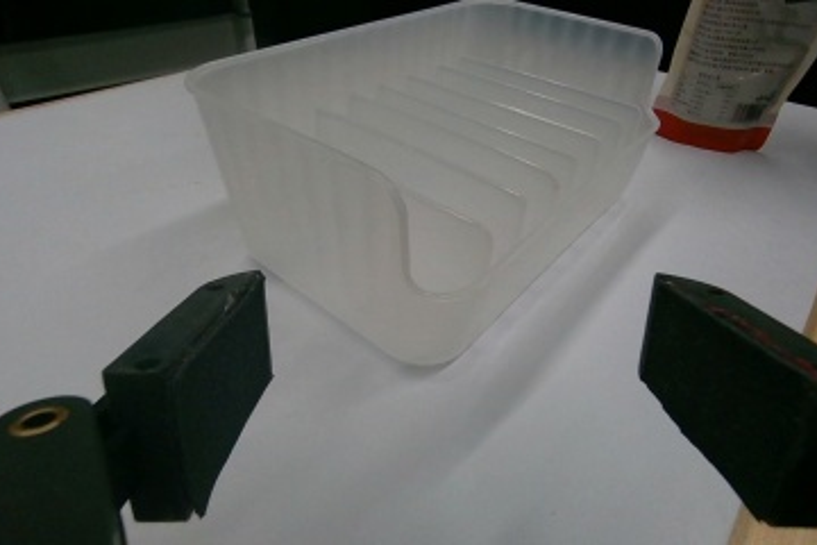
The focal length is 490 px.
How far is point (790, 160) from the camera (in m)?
0.376
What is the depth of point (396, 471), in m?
0.173
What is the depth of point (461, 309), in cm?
18.0
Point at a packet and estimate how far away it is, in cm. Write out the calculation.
Location: (750, 42)
Opposite edges: (680, 41), (797, 83)
Size in pixels = √((797 − 680)² + (83 − 41)²) = 124 px
True size ≈ 8.7 cm
Distance = focal length × true size ÷ size in pixels = 490 × 8.7 ÷ 124 = 34.4 cm
